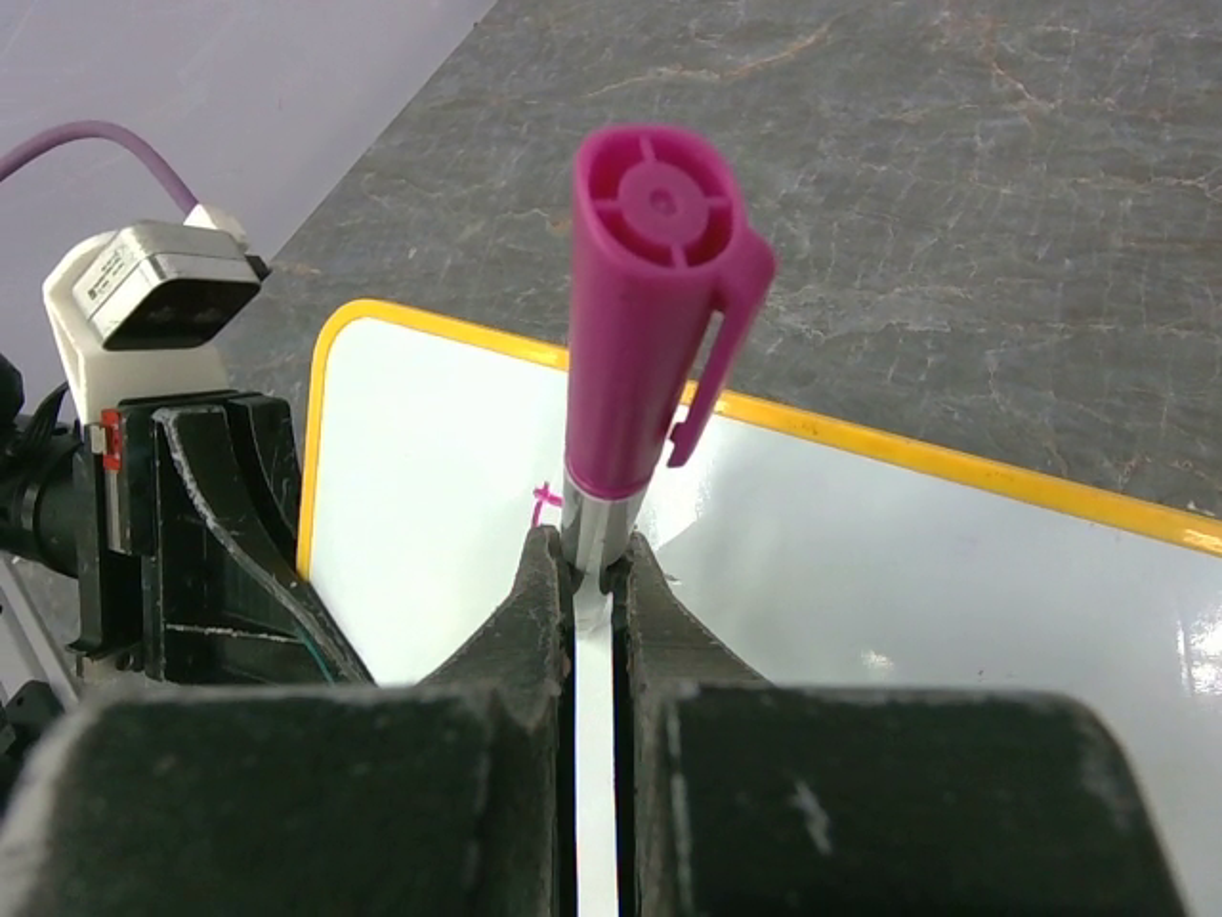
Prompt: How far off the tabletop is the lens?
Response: About 0.332 m.

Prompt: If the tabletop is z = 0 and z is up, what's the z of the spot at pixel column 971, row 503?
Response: About 0.176 m.

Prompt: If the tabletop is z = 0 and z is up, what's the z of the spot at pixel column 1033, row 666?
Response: About 0.159 m.

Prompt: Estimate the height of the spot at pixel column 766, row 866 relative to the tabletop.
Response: About 0.296 m.

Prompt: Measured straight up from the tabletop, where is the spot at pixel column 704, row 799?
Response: About 0.297 m.

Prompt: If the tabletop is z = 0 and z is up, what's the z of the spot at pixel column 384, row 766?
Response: About 0.302 m.

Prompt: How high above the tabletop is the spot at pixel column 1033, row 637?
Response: About 0.162 m.

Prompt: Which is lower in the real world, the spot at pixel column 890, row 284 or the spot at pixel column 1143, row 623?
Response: The spot at pixel column 890, row 284.

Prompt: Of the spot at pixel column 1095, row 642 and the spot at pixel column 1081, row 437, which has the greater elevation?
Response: The spot at pixel column 1095, row 642.

